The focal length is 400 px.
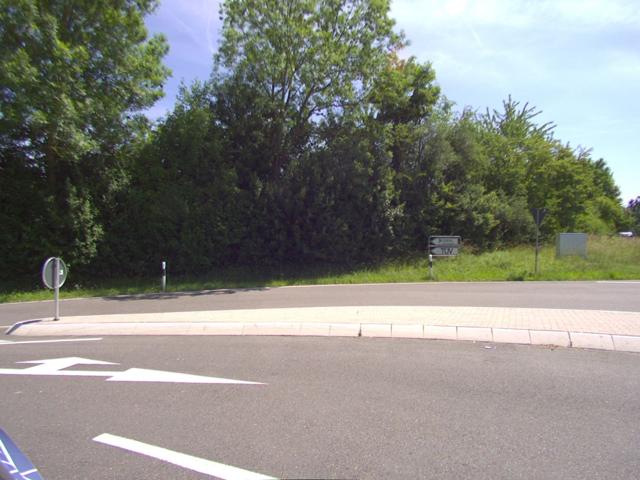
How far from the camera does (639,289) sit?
12225mm

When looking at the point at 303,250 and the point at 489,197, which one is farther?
the point at 489,197

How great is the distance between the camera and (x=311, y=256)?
18.4 metres

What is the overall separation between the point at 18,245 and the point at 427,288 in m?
15.2

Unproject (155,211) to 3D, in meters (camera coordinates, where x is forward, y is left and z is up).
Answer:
(16.32, 6.81, 1.16)

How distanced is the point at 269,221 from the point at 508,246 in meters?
13.6

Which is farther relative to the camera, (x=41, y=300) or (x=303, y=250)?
(x=303, y=250)

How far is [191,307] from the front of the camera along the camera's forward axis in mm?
10551

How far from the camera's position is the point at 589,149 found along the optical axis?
1514 inches

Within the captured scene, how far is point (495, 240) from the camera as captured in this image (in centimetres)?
2185

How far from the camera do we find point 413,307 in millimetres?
9859

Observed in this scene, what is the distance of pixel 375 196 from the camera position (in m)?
19.9

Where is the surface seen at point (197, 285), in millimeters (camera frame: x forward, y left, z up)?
(16260, 5052, -1825)

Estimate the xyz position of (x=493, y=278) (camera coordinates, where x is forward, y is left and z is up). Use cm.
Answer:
(1601, -689, -149)

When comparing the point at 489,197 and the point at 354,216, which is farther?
the point at 489,197

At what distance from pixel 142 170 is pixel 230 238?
483 cm

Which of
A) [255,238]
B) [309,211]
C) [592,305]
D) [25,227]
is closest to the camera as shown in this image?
[592,305]

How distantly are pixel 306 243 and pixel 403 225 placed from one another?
5121 millimetres

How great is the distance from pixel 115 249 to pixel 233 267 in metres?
4.91

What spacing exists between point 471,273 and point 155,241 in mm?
13443

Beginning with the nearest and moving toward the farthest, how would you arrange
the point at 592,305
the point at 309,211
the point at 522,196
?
the point at 592,305
the point at 309,211
the point at 522,196

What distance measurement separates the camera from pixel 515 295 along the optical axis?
11.5 metres

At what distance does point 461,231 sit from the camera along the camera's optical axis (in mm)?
21342
